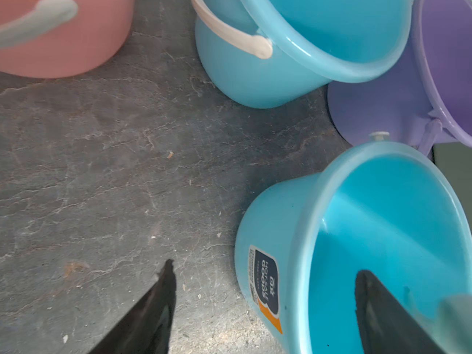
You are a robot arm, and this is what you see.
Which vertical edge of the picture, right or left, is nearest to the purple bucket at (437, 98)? right
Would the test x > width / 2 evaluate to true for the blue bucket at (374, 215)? yes
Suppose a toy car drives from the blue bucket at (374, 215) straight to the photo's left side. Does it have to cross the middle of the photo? yes
